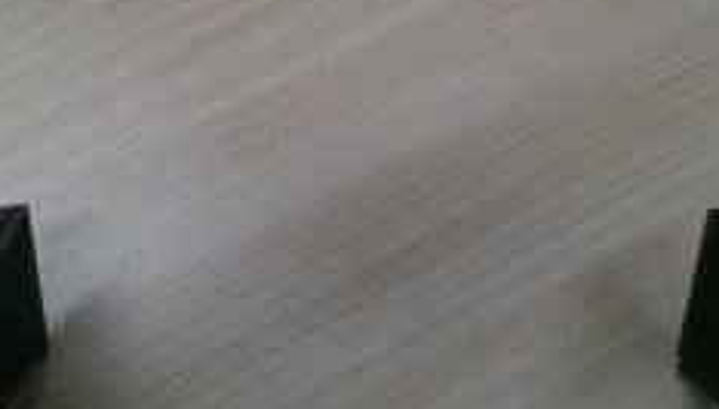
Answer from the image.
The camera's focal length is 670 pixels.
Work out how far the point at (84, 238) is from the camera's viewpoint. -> 10.4 centimeters
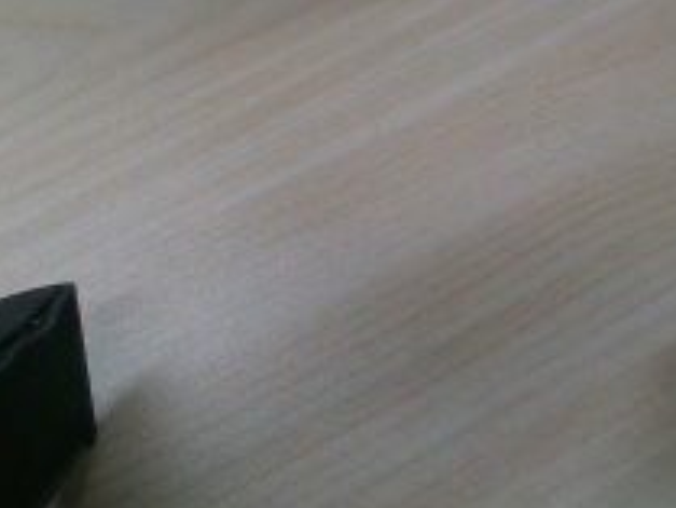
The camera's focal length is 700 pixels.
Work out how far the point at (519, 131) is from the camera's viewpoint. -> 12.1 centimeters
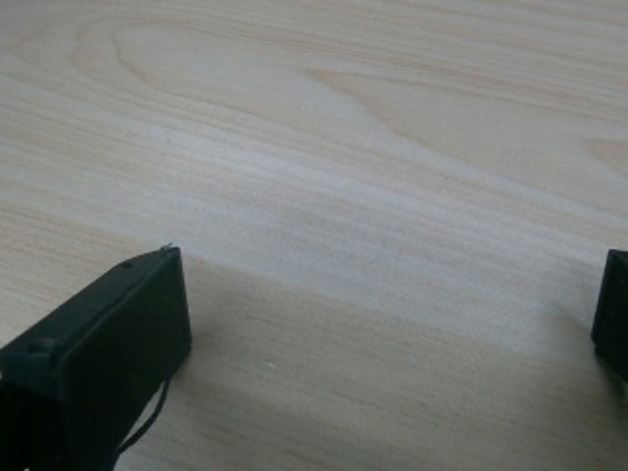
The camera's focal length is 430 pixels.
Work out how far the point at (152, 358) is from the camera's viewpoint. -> 7.3 centimeters
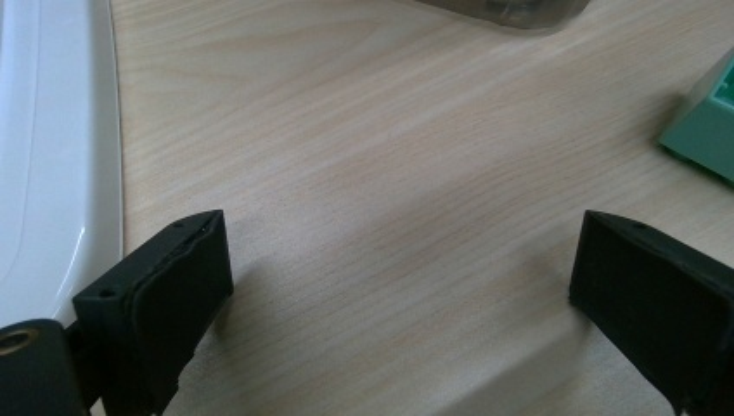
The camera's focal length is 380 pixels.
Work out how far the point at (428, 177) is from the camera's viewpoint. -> 11.6 centimeters
